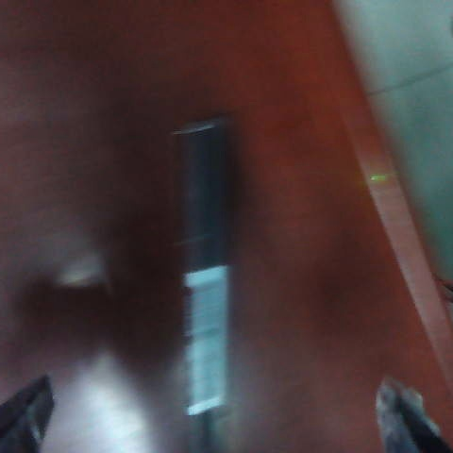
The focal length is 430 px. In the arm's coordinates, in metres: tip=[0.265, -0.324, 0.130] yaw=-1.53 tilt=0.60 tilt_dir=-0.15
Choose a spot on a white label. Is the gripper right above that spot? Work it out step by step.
White label: pixel (204, 312)
Where the gripper would land: (207, 334)
Offset right in the picture ≈ -0.002 m
Offset up in the picture ≈ 0.009 m
Picture right, in the arm's axes = (cos(yaw), sin(yaw)) = (cos(-1.53), sin(-1.53)) = (0.041, -0.999)
Picture up, in the arm's axes = (-sin(yaw), cos(yaw)) = (0.999, 0.041)
Move = offset right · picture right + offset up · picture up = -0.002 · (0.041, -0.999) + 0.009 · (0.999, 0.041) = (0.009, 0.002) m
Goal = tip + move = (0.265, -0.324) + (0.009, 0.002) = (0.274, -0.322) m
Distance to move = √(0.009² + 0.002²) = 0.009 m
Lined up (within 0.02 m)? 0.009 < 0.02, so yes
